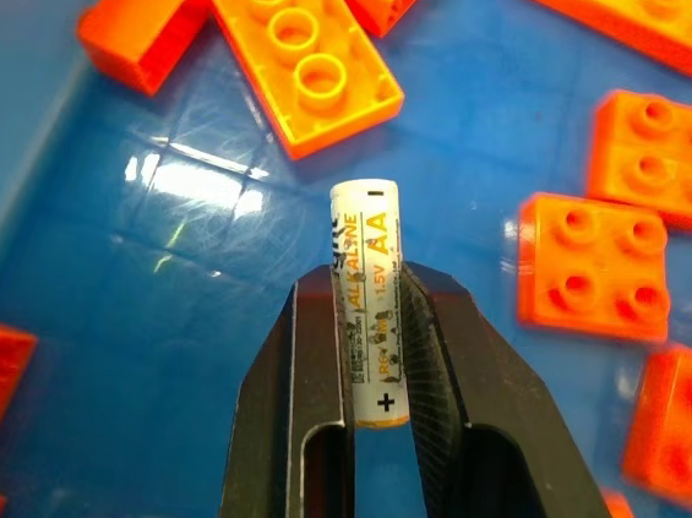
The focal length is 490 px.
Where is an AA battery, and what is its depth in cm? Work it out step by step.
Location: (370, 298)
Edges: (363, 179), (373, 426)
Apparent span = √((373 - 363)² + (426 - 179)²) = 247 px
Actual span ≈ 4.9 cm
Distance from the camera = focal length × actual span / apparent span = 490 × 4.9 / 247 = 9.7 cm
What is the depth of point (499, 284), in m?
0.12
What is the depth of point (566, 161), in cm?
13.3
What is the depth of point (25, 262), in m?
0.12
